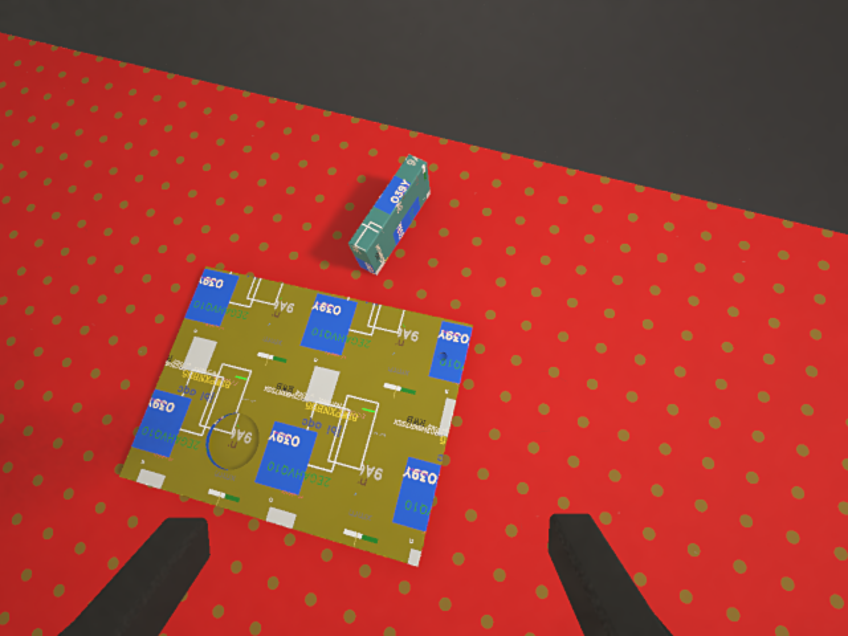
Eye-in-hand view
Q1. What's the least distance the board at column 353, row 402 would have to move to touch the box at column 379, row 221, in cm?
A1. 2.3

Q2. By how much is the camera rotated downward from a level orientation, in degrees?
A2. 73

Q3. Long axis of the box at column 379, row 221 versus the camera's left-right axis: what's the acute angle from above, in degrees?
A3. 59

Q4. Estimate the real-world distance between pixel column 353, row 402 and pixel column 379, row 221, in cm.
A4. 12.2

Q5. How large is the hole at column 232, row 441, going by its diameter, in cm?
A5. 3.7

